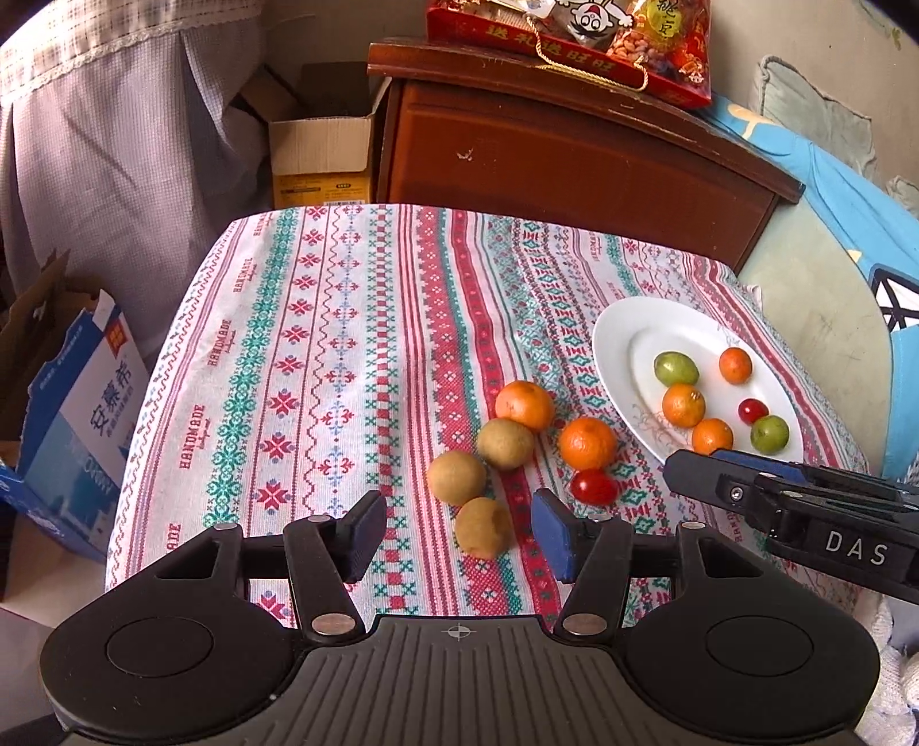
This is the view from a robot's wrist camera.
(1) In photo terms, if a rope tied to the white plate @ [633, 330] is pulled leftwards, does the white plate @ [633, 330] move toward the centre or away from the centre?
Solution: Toward the centre
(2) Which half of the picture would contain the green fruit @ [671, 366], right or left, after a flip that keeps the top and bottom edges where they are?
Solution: Left
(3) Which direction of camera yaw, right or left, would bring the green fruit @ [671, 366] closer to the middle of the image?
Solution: Right
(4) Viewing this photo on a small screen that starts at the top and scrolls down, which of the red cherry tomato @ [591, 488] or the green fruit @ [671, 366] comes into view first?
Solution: The green fruit
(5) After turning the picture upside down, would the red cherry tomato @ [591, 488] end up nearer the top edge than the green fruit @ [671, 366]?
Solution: Yes
